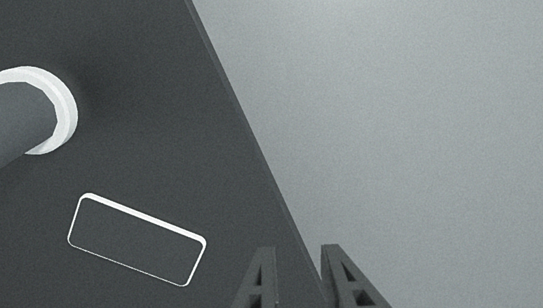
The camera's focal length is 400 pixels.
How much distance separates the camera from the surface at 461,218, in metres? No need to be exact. Approximately 1.32 m.
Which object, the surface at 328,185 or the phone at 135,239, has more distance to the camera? The surface at 328,185 is deeper.
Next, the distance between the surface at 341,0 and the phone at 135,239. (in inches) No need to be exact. I get 35 in.
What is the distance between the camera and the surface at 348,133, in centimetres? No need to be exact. About 122 cm.
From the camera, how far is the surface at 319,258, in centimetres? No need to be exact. It's roughly 138 cm from the lens.
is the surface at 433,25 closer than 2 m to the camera yes
